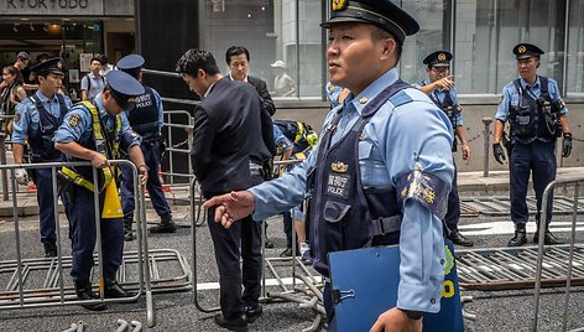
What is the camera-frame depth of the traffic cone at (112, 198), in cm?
482.4
